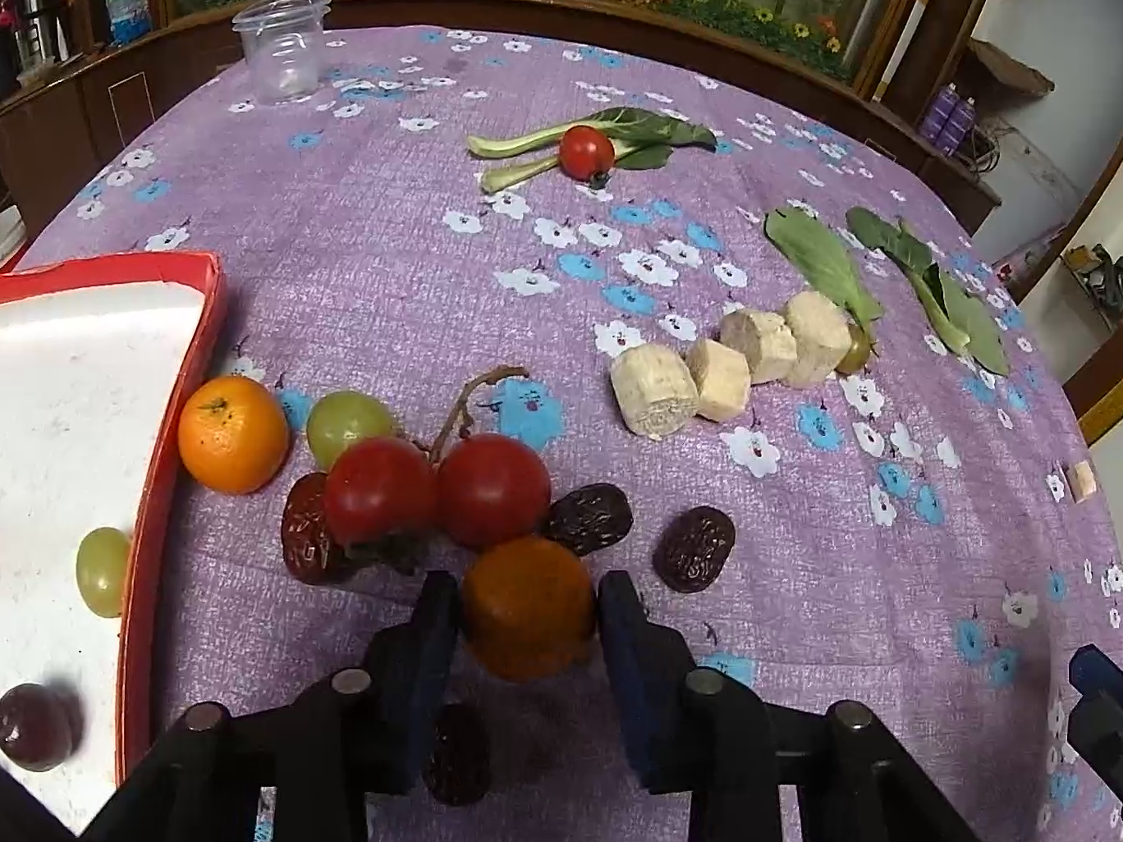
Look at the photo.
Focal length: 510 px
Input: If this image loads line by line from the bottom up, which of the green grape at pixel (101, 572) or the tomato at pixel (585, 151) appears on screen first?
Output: the green grape
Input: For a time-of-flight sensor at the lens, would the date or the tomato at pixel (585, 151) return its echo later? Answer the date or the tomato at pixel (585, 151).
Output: the tomato
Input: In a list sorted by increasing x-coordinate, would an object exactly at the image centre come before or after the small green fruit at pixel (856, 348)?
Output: before
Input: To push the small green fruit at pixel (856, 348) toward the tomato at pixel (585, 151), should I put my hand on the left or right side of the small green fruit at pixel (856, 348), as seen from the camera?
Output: right
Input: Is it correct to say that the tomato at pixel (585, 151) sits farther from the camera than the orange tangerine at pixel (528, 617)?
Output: yes
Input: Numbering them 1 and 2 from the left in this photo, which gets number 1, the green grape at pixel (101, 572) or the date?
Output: the green grape
